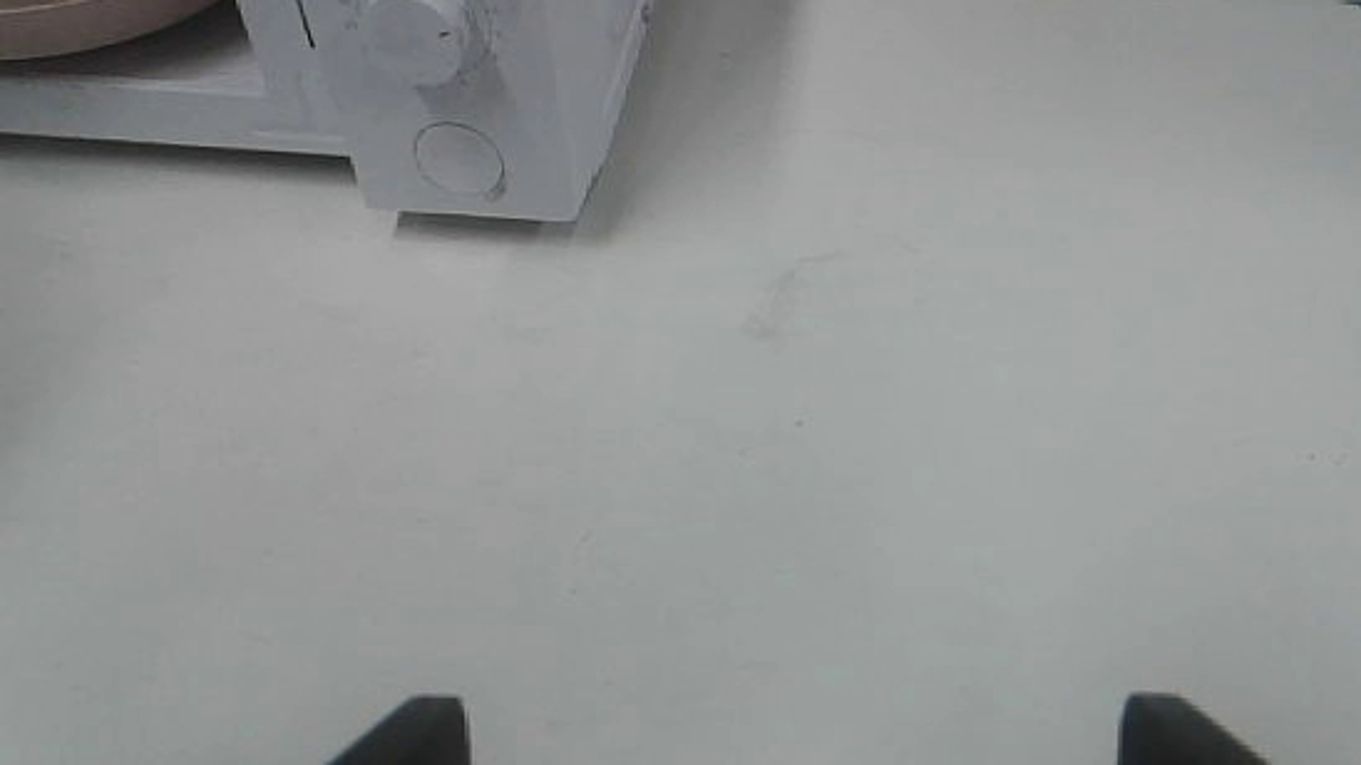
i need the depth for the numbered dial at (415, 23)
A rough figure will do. 440 millimeters
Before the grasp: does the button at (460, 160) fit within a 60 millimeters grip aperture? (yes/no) yes
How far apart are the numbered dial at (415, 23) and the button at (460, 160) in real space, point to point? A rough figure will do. 71 millimeters
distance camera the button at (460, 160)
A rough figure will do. 503 millimeters
